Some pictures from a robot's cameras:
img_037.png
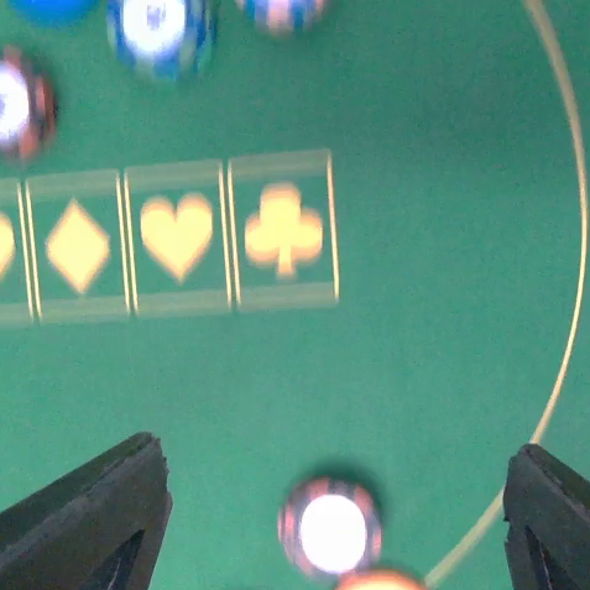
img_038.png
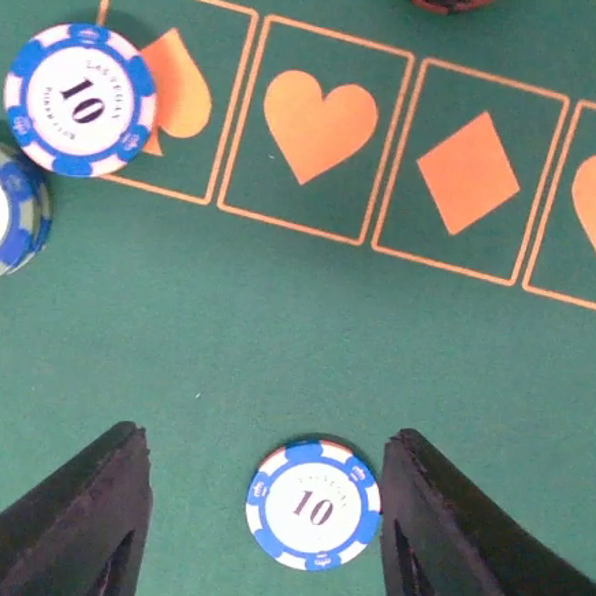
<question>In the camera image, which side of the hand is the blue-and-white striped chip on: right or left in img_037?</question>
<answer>left</answer>
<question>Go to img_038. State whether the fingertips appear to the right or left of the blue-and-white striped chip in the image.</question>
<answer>right</answer>
